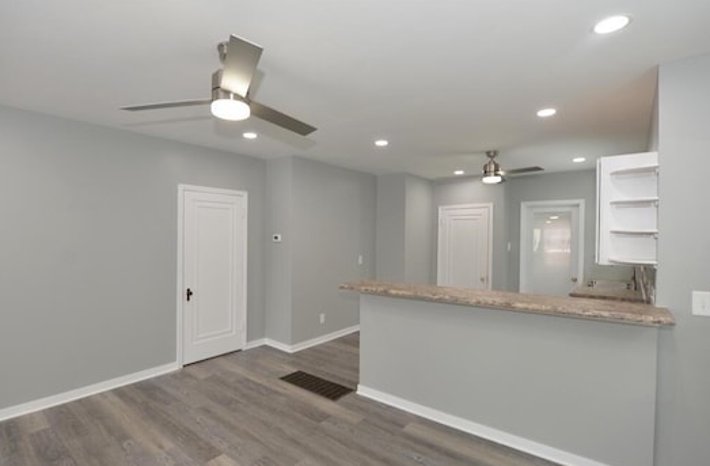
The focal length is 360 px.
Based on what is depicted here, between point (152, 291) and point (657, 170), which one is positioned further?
point (152, 291)

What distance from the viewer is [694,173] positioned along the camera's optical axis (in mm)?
2291

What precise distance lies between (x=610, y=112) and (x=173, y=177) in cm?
428

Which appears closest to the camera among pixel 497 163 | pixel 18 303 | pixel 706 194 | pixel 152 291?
pixel 706 194

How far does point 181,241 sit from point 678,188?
4.29 metres

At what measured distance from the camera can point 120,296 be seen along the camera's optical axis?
11.6ft

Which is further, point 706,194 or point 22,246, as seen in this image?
point 22,246

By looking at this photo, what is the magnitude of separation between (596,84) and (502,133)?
1.20 metres

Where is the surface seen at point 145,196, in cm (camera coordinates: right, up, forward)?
(-226, 39, 372)

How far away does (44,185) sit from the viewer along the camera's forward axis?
3.04 metres

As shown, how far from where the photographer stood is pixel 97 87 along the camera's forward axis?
8.27 ft

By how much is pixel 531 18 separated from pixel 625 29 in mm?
539

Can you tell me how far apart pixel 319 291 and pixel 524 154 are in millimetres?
3246

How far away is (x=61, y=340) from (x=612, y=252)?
4632mm

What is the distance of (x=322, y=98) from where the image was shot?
285 centimetres

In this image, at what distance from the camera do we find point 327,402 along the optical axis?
3319 mm

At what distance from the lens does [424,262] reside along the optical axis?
6557mm

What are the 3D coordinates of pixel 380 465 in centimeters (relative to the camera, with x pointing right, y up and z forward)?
(17, -159, 245)

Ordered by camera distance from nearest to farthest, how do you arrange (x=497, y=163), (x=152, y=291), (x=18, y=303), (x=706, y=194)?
(x=706, y=194) → (x=18, y=303) → (x=152, y=291) → (x=497, y=163)

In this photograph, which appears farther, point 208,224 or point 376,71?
point 208,224

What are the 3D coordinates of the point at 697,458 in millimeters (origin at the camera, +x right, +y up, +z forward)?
(1999, -1331, 2264)

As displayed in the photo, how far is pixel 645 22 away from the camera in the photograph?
1.94 meters

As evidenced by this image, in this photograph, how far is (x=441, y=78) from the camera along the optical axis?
2532mm
